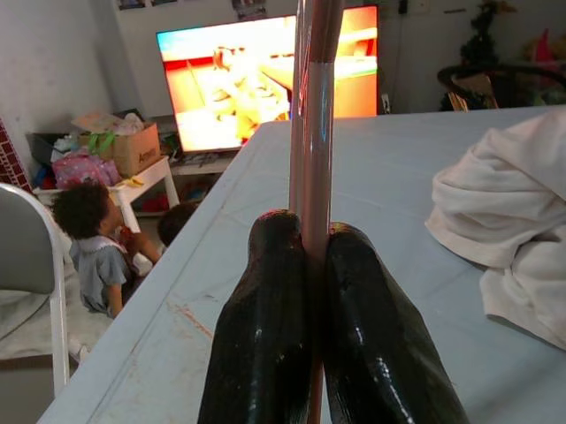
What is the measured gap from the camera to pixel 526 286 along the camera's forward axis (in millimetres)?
225

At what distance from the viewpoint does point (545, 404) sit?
167mm

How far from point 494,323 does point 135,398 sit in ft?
0.685

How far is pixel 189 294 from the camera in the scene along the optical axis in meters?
0.269

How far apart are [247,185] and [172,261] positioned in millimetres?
180

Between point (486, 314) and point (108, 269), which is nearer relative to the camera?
point (486, 314)

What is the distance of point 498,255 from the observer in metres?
0.251

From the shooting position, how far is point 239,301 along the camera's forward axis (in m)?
0.066

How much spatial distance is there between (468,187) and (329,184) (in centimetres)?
22.8

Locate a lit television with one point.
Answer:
[264, 75]

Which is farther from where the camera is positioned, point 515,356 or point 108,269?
point 108,269

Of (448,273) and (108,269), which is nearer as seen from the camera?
(448,273)

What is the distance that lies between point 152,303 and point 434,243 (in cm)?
22.8

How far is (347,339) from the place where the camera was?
61 millimetres

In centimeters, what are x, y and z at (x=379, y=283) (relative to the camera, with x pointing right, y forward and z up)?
(1.8, 6.7, -1.4)

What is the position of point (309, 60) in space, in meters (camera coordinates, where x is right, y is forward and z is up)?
(0.005, 0.079, 0.034)

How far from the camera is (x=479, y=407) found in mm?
168

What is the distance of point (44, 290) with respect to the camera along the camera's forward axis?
0.581 metres
